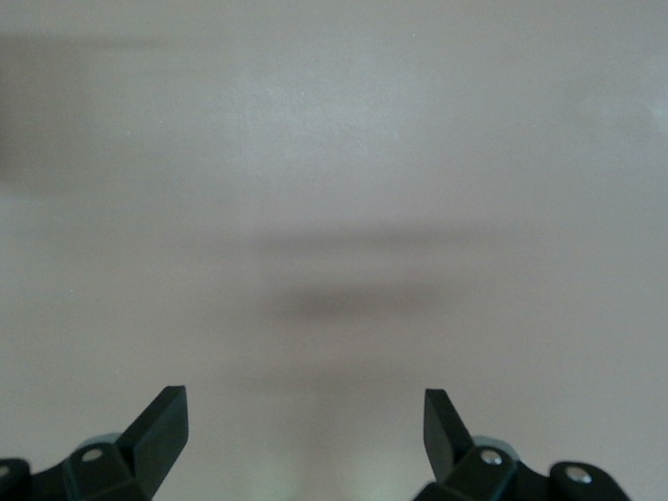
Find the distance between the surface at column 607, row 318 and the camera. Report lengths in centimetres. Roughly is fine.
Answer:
Close to 59cm.
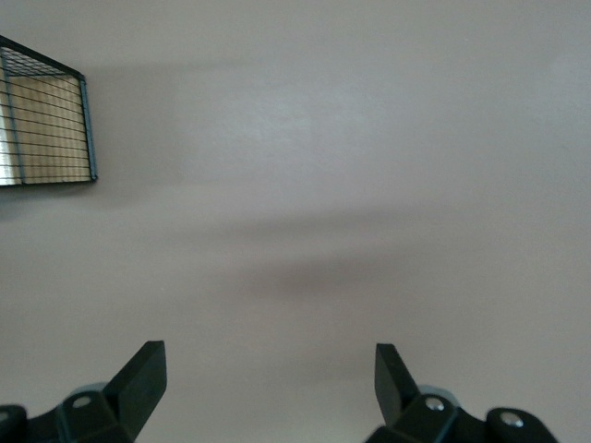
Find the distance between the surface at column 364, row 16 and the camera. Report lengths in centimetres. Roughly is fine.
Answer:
Close to 51cm.
